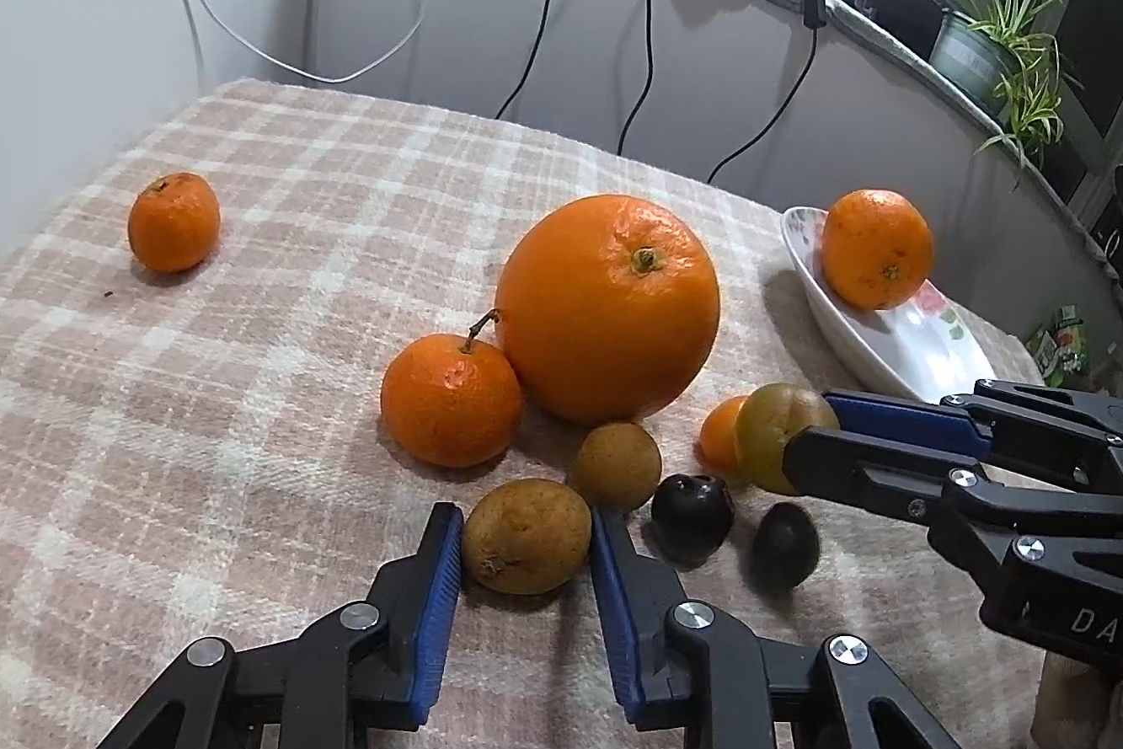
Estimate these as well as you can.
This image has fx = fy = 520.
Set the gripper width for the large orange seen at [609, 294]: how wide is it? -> 58 mm, roughly.
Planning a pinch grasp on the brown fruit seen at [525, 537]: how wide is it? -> I'd estimate 28 mm.
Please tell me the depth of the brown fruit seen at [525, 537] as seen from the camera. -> 106 mm or so.
